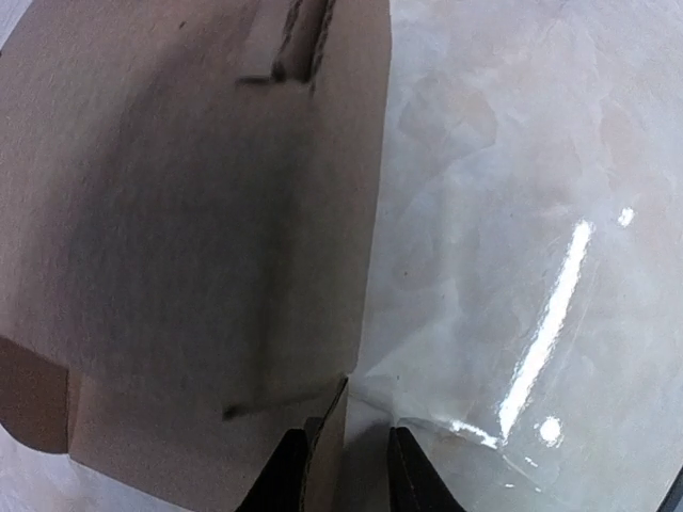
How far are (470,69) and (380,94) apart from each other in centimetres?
3.2

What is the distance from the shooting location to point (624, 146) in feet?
0.312

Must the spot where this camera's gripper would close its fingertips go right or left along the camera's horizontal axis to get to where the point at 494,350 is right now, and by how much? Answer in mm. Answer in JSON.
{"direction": "right", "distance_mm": 40}

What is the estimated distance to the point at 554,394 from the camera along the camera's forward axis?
0.090m

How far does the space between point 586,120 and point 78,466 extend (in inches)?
9.11

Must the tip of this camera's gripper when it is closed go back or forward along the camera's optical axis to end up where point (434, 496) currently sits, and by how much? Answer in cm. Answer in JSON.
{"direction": "back", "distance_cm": 3.4}

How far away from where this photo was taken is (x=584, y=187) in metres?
0.096

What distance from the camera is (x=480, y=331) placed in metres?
0.097

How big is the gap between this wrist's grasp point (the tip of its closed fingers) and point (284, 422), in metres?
0.020

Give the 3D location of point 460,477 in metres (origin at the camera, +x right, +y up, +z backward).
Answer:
(0.034, -0.063, -0.092)

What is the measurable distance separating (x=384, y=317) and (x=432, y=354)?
0.017 metres

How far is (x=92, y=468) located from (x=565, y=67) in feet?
0.761

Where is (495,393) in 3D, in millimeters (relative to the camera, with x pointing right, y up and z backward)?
(42, -38, -94)

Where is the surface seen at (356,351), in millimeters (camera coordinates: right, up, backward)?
(4, -26, -102)

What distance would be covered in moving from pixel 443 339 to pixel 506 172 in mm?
51

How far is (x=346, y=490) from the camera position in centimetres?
9.7

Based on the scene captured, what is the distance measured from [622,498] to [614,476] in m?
0.011

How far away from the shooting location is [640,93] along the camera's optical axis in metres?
0.096

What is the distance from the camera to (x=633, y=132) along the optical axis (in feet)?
0.311

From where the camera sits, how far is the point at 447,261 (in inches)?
3.97

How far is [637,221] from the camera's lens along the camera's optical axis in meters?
0.092

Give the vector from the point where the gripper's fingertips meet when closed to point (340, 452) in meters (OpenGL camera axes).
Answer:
(-0.002, -0.004, -0.002)
